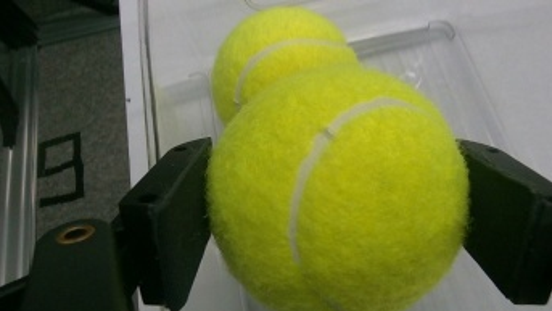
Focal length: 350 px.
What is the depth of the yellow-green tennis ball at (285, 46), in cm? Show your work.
Actual span ≈ 5.3 cm
Edge pixels: (213, 80), (333, 25)
Span in pixels = √((333 − 213)² + (80 − 25)²) = 132 px
Distance = focal length × actual span / span in pixels = 350 × 5.3 / 132 = 14.1 cm
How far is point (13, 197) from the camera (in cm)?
91.8
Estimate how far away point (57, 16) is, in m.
1.135
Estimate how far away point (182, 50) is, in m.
0.216
